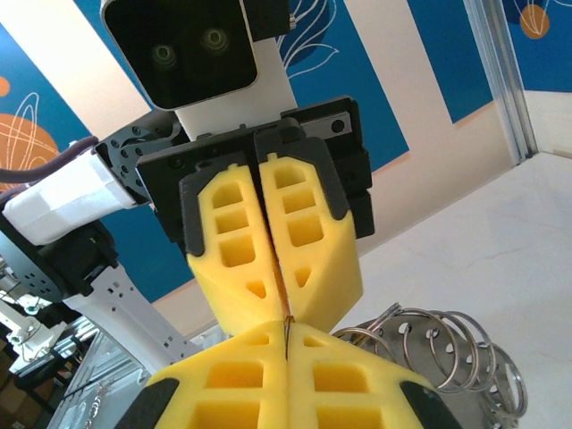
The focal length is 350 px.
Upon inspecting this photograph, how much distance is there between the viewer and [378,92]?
71.3cm

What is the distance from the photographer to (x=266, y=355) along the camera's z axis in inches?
2.86

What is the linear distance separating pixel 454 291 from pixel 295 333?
0.559m

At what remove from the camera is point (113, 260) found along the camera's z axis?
436 millimetres

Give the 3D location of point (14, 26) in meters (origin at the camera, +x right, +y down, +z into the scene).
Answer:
(-0.457, -0.319, 0.592)

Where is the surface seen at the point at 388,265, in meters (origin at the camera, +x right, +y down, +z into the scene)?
(0.207, 0.102, 0.698)

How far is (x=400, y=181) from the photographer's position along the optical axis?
790mm

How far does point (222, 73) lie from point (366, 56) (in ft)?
2.100

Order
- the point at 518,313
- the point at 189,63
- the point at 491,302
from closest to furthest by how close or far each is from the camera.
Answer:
the point at 189,63 → the point at 518,313 → the point at 491,302

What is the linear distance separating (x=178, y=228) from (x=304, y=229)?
0.251 ft

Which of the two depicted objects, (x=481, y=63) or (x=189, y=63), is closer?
(x=189, y=63)

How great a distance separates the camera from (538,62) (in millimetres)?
645

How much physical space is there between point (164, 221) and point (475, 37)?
2.552 feet

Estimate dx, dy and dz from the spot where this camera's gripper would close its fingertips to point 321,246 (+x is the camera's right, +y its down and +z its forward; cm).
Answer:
(1.0, -2.4, 0.9)

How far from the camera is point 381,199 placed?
31.48 inches

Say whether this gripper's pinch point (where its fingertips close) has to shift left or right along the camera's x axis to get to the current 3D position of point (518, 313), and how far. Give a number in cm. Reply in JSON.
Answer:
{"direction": "right", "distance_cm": 32.1}

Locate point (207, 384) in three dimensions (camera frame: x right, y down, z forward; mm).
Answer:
(-14, 31, 64)

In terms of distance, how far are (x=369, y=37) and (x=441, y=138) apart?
268 mm

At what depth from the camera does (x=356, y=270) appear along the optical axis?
0.112 meters

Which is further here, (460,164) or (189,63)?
(460,164)

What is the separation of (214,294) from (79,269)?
1.217 ft

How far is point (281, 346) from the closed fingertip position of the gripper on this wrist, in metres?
0.018

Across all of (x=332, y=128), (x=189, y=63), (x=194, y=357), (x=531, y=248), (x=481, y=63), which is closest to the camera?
(x=194, y=357)

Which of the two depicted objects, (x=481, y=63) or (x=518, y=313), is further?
(x=481, y=63)

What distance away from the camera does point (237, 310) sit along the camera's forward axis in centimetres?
10.1

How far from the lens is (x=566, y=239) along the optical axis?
21.08 inches

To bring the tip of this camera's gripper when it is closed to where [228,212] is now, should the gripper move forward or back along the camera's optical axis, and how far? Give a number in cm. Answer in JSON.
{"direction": "forward", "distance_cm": 2.3}
